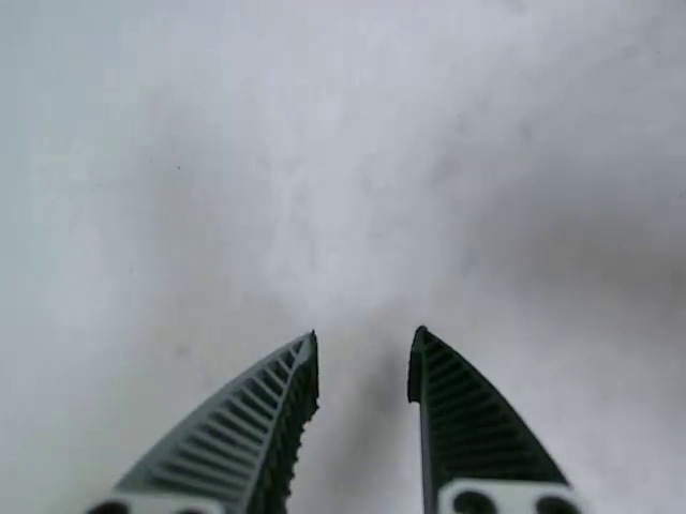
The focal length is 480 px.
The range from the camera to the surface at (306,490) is 14.0 cm.
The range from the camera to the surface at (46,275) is 18.5 cm.
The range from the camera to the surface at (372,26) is 16.7 cm.
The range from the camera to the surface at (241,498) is 7.9 cm.
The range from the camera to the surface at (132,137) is 18.7 cm.
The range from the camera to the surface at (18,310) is 18.5 cm.
